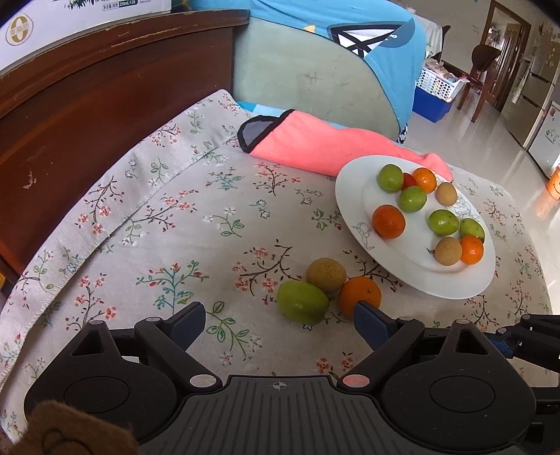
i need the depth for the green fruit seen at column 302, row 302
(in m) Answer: 0.167 meters
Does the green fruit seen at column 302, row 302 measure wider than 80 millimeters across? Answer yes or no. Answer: No
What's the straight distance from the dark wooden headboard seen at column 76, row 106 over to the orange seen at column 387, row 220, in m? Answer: 0.299 meters
